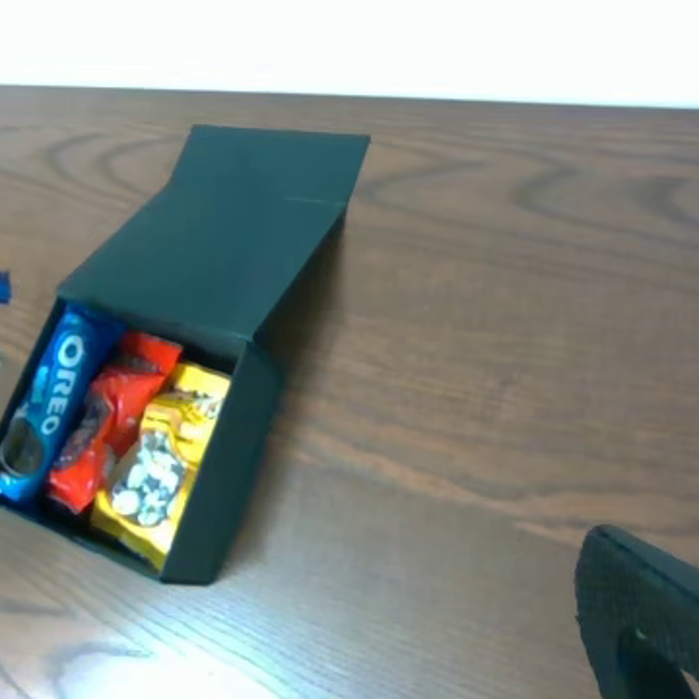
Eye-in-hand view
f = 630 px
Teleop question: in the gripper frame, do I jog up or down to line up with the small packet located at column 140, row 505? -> down
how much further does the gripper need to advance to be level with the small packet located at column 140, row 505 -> 31.5 cm
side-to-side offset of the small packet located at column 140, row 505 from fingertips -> 9.5 cm left
